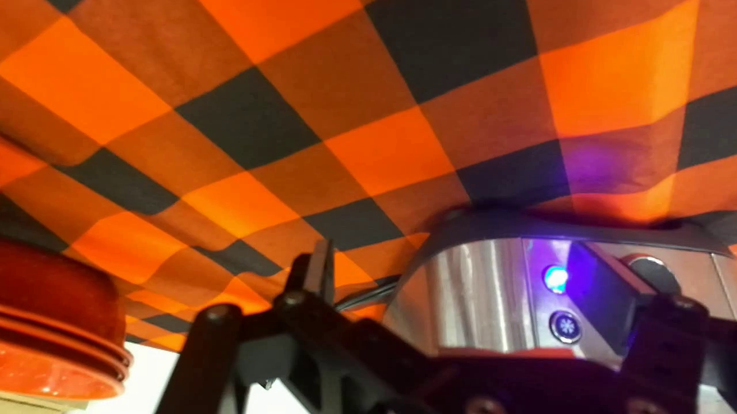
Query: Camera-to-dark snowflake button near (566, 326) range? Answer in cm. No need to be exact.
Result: Roughly 15 centimetres.
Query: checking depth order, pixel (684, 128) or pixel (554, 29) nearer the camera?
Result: Pretty sure it's pixel (554, 29).
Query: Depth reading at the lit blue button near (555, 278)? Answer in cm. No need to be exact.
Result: 16 centimetres, roughly.
